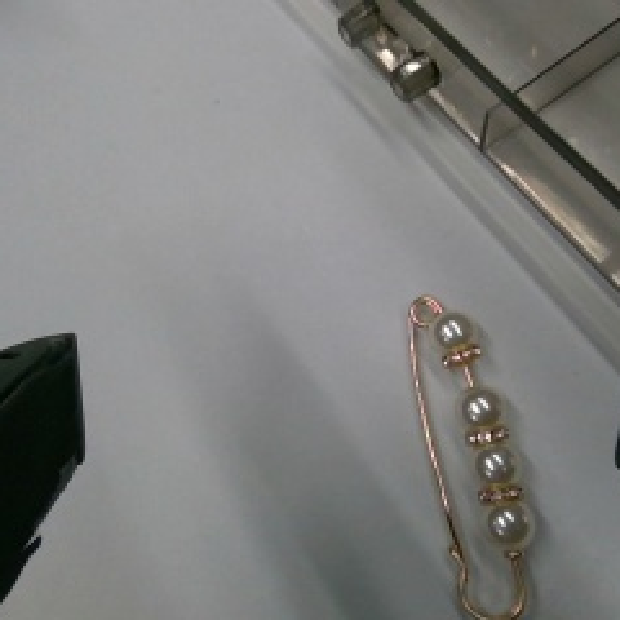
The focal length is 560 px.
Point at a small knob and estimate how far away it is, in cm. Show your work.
Pixel: (414, 76)
Edge pixels: (393, 91), (434, 64)
Apparent size = √((434 - 393)² + (91 - 64)²) = 49 px
Physical size ≈ 1.2 cm
Depth = focal length × physical size / apparent size = 560 × 1.2 / 49 = 13.7 cm
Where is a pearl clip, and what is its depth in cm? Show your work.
Pixel: (510, 525)
Edge pixels: (432, 466), (510, 449)
Apparent size = √((510 - 432)² + (466 - 449)²) = 80 px
Physical size ≈ 1.9 cm
Depth = focal length × physical size / apparent size = 560 × 1.9 / 80 = 13.3 cm
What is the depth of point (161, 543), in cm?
14.1
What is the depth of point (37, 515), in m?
0.07
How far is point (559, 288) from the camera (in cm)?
14.2
